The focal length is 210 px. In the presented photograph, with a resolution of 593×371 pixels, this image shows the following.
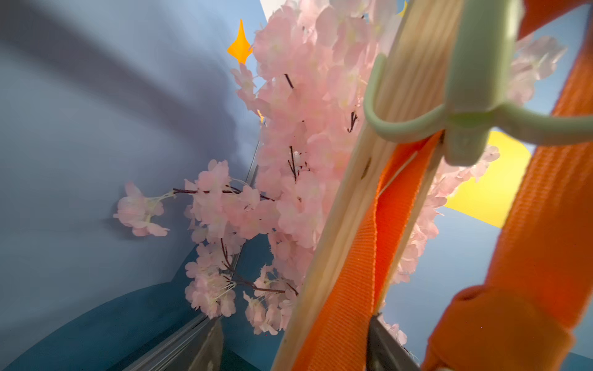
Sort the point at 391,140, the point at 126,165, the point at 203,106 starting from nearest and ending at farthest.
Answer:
the point at 391,140, the point at 126,165, the point at 203,106

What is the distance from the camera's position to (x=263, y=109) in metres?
0.236

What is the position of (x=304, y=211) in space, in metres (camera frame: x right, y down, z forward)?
(0.011, 0.012, 0.210)

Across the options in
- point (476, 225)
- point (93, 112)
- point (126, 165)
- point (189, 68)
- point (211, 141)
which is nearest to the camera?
point (93, 112)

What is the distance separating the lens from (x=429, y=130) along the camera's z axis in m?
0.080

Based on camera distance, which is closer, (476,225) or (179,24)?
(179,24)

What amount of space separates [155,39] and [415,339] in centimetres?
67.4

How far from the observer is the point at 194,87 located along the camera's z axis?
0.920 feet

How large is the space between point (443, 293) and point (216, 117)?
1.875 feet

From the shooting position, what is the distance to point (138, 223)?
216 millimetres

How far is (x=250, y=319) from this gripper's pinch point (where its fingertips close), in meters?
0.243

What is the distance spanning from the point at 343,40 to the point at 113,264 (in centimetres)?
34.2

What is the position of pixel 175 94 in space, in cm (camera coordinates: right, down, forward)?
(-14.6, -12.1, 25.8)

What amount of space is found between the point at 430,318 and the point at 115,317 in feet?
1.946

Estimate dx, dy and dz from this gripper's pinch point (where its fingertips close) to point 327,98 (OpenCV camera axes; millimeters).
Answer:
(33, -142, 107)

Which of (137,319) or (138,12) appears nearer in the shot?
(138,12)

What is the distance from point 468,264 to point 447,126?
516 mm

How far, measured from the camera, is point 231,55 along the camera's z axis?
1.066 ft

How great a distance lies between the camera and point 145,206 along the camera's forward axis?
22.3 centimetres

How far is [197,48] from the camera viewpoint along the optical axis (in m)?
0.265

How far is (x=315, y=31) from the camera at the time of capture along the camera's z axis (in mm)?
187

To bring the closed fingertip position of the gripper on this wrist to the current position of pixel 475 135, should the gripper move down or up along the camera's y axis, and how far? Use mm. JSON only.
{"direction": "up", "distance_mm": 72}

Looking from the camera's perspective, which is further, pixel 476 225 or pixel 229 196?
pixel 476 225

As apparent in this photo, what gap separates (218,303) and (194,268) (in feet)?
0.206

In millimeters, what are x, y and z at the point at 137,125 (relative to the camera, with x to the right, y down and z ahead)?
(-172, -75, 229)

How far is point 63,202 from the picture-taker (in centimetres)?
19.2

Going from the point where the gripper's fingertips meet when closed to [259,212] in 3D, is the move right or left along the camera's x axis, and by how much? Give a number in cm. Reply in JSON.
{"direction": "left", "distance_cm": 4.1}
